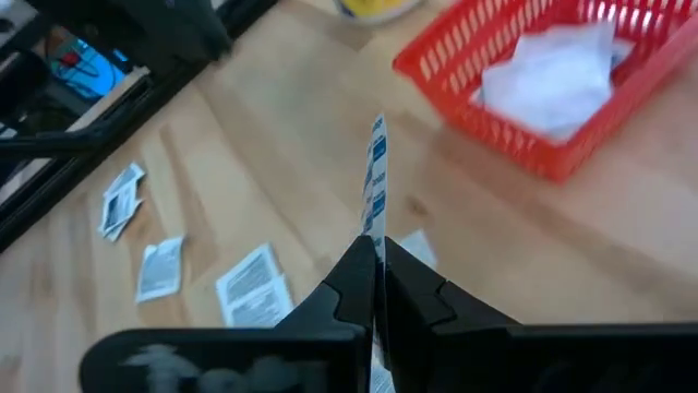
camera to point column 561, row 230 distance pls Answer: approx. 17.4 centimetres
What's farther from the viewpoint: point column 328, row 241 or point column 53, row 185? Answer: point column 53, row 185
Estimate how far from the lens point column 193, row 307 is. Answer: approx. 26.0 centimetres
Give the depth of point column 413, row 213 relative to the camera. Answer: approx. 21.6 centimetres
Point column 53, row 185 from point column 544, row 100, distance? Answer: approx. 54.0 centimetres
Not the pixel distance, the real one: how far is point column 561, row 230 from point column 413, row 213? Answer: approx. 7.8 centimetres
